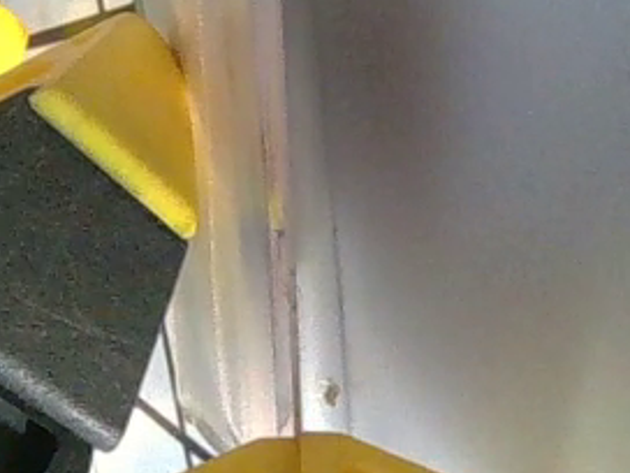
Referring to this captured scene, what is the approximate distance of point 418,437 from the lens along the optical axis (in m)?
0.130

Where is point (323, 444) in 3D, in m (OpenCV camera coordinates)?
(0.001, 0.019, 0.088)

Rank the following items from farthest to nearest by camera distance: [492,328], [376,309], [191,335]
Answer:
1. [191,335]
2. [376,309]
3. [492,328]

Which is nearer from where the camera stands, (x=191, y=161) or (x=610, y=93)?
(x=610, y=93)

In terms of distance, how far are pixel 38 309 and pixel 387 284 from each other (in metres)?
0.051

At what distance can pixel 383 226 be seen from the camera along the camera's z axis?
12.3 centimetres

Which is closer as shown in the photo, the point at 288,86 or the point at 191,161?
the point at 288,86

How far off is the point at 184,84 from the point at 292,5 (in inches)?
1.55

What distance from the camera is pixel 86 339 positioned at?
0.456 ft

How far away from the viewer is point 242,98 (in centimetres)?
12.5

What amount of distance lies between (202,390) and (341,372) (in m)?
0.063

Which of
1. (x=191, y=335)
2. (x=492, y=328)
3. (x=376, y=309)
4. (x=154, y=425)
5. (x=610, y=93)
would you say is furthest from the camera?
(x=154, y=425)

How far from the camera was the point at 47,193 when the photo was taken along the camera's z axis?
0.132 metres

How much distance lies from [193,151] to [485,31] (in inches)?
2.68

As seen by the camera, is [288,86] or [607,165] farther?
[288,86]

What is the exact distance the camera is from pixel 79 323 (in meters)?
0.138

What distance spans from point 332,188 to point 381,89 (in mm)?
20

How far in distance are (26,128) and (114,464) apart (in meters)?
0.178

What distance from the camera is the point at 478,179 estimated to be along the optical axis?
0.341 feet

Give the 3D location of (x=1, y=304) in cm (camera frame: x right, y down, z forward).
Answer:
(-4.5, 1.0, 13.0)

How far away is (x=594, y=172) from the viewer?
0.089 m

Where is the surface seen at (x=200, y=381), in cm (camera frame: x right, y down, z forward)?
(-2.4, 3.0, 19.7)

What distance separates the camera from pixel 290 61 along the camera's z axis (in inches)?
5.05
